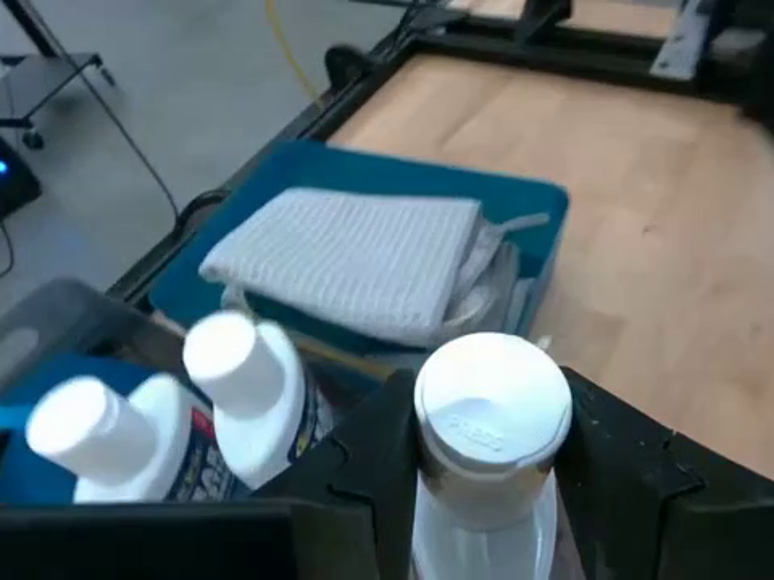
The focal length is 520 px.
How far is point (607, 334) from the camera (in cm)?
36.6
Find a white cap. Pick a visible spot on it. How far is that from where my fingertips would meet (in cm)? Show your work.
Where the fingertips would meet: pixel (478, 386), depth ≈ 11.0 cm
White cap: pixel (91, 434), depth ≈ 15.9 cm
Forward = object depth − fingertip depth = 15.9 − 11.0 = 4.9 cm
Right of the fingertips ≈ -11.4 cm
Down from the fingertips ≈ 2.4 cm
Straight-line distance = √(forward² + right² + down²) = √(4.9² + (-11.4)² + 2.4²) = 12.6 cm
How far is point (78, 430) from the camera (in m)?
0.158
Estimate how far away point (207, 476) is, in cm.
20.8
